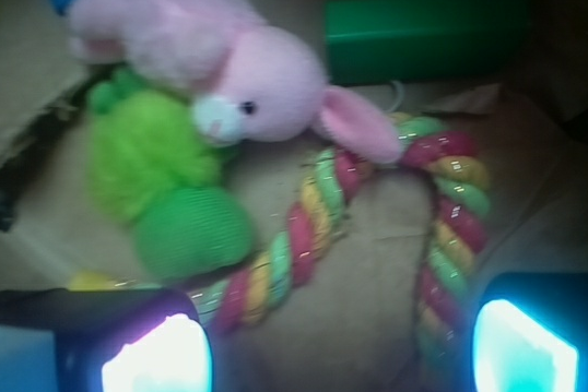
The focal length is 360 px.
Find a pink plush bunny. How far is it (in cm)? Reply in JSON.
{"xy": [189, 34], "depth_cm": 8.9}
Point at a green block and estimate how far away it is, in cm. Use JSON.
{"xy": [454, 34], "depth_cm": 10.1}
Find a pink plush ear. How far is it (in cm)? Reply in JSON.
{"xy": [352, 121], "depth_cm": 10.3}
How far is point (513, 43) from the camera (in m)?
0.106
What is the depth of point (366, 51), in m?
0.106
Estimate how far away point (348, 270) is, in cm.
13.2
